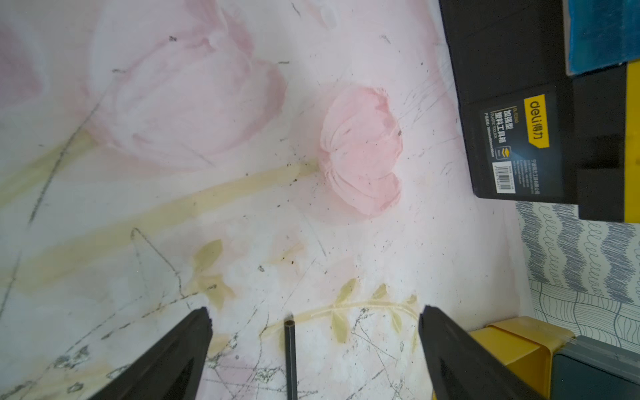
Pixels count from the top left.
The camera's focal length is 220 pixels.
What tool-frame translation puts the tip on the yellow tag seen at (534,103)? [inches]

9.2 in to the right / 2.4 in up / 7.5 in forward

How much left-right adjustment before the fingers are lined up with the white barcode sticker seen at (503,170)? [inches]

9.4 in to the right

How far must the jaws travel forward to reach the level of the white barcode sticker seen at (503,170)? [inches]

roughly 8.1 in

